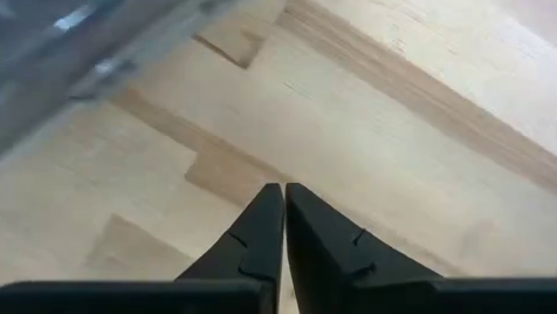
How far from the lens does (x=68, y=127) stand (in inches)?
6.51

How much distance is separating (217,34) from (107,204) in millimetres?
93

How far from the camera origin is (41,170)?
16.6 centimetres

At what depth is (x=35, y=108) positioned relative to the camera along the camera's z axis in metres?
0.16

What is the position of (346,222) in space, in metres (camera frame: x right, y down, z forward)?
(0.014, 0.014, 0.082)

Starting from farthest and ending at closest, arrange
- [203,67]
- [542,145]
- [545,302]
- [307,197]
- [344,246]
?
[542,145], [203,67], [307,197], [344,246], [545,302]

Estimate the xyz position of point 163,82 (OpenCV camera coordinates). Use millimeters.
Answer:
(-52, -34, 168)

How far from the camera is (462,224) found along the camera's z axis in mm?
192

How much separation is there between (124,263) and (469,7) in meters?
0.20

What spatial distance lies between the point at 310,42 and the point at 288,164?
57 millimetres

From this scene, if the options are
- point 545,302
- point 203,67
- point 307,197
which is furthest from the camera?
point 203,67

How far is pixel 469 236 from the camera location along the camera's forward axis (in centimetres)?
19.3

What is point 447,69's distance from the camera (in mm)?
183

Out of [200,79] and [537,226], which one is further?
[537,226]

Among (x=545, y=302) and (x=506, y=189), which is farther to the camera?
(x=506, y=189)

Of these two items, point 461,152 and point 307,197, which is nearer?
point 307,197

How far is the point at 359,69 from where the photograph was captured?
0.18 m

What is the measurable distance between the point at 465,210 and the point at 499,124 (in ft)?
0.15

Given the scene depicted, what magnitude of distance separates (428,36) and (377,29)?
0.99 inches

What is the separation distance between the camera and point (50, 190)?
0.17 m

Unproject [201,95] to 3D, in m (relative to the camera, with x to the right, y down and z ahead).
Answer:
(-0.035, -0.028, 0.171)

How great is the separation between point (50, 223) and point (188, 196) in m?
0.06

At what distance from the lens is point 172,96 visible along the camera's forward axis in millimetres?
169
